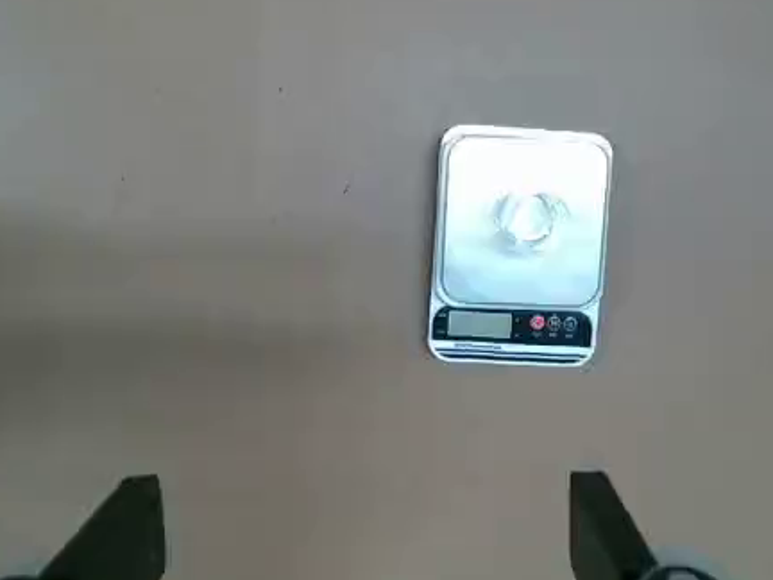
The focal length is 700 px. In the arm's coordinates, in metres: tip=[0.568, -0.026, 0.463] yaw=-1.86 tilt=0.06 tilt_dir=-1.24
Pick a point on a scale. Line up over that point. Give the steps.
Scale: at (521, 194)
Spot straight below the gripper: (378, 254)
Error right in the picture: about 0.119 m
Error up in the picture: about 0.053 m
Picture right, in the arm's axes = (cos(yaw), sin(yaw)) = (cos(-1.86), sin(-1.86)) = (-0.285, -0.958)
Picture up, in the arm's axes = (-sin(yaw), cos(yaw)) = (0.958, -0.285)
Move = error right * picture right + error up * picture up = 0.119 * (-0.285, -0.958) + 0.053 * (0.958, -0.285) = (0.017, -0.129) m
Goal = tip + move = (0.568, -0.026) + (0.017, -0.129) = (0.585, -0.155) m
Distance to move = sqrt(0.017^2 + (-0.129)^2) = 0.130 m
Lined up to begin with (within 0.02 m)? 0.130 >= 0.02, so no
